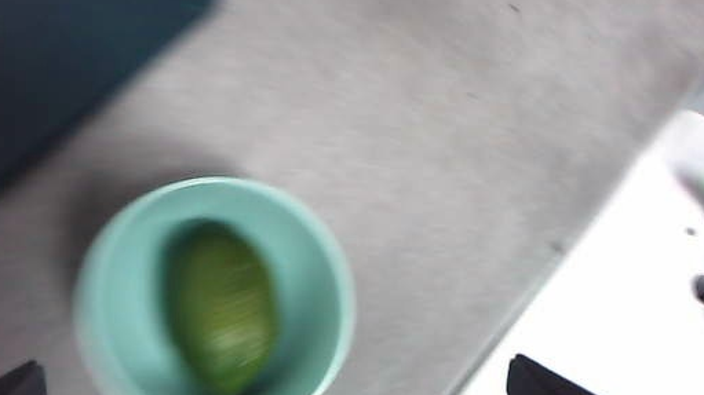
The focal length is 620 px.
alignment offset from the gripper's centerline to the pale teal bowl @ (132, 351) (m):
0.072 left and 0.093 down
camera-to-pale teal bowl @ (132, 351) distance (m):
0.304
